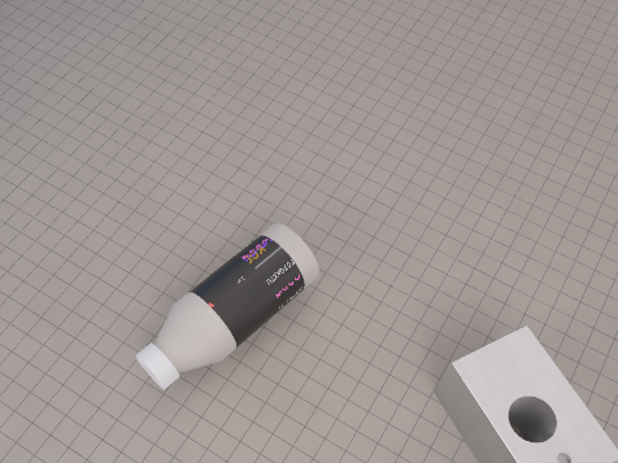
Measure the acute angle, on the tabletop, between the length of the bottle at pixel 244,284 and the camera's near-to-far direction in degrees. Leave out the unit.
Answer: 41
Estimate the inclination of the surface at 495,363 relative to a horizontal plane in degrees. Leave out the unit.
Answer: 0
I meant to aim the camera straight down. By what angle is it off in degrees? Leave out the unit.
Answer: 33
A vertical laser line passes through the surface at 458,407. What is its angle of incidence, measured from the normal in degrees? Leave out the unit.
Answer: 90
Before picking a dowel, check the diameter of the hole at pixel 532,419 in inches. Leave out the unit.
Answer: 1.1
